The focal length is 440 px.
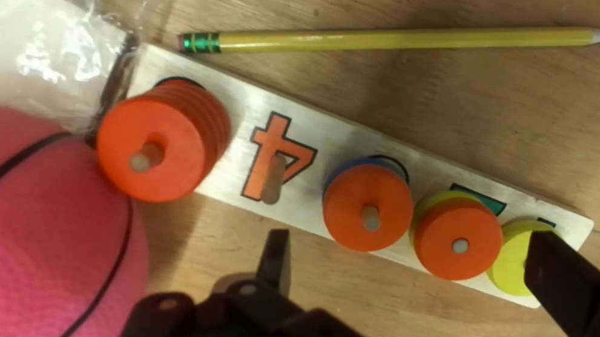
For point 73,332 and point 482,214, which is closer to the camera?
point 73,332

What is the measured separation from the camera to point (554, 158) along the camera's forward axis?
0.656ft

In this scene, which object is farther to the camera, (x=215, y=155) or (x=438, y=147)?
(x=438, y=147)

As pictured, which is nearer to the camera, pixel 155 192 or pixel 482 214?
pixel 155 192

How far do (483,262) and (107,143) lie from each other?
156 millimetres

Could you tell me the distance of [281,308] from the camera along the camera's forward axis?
0.105 metres

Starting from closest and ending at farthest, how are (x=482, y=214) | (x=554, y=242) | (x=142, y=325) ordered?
(x=142, y=325) < (x=554, y=242) < (x=482, y=214)

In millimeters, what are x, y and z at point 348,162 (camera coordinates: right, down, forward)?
(21, -3, 192)

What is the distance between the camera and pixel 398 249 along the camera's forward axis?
0.212m

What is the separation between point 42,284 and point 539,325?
0.760ft

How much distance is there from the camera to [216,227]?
21.6 cm

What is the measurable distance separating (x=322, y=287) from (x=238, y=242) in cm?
4.9

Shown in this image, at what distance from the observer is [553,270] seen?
137mm

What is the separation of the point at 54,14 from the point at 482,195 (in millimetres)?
190

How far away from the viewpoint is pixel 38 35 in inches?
6.64

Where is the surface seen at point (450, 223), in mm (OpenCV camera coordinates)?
(63, 23, 182)

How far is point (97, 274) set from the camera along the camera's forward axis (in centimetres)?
14.9

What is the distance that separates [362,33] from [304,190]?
7.2 cm

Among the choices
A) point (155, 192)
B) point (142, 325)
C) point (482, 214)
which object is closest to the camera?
point (142, 325)

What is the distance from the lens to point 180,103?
0.156 metres

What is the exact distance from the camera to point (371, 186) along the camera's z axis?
17.5cm

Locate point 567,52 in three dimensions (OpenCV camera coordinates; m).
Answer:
(0.114, -0.049, 0.185)

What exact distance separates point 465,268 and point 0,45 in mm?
200
